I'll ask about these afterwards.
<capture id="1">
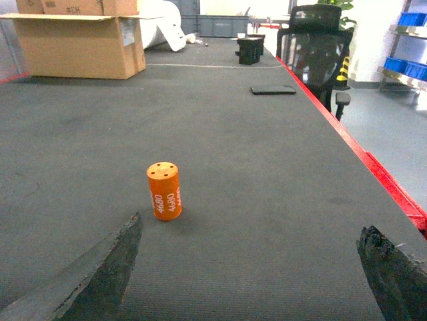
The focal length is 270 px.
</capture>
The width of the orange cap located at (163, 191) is 4 cm.
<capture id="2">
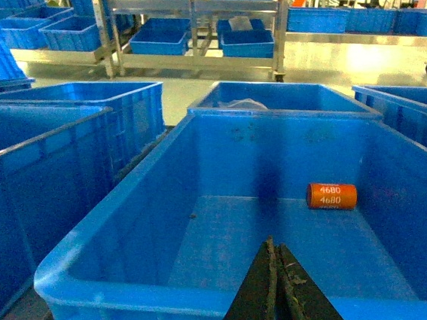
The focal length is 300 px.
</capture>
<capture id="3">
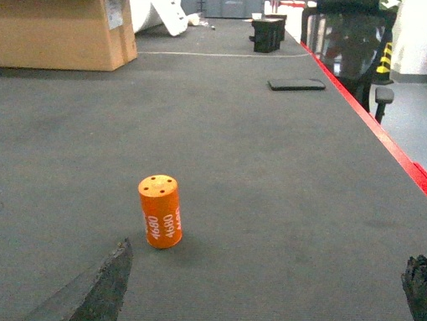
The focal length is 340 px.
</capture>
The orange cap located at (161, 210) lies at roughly 38 cm from the camera.
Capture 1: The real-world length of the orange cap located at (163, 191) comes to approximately 9 cm.
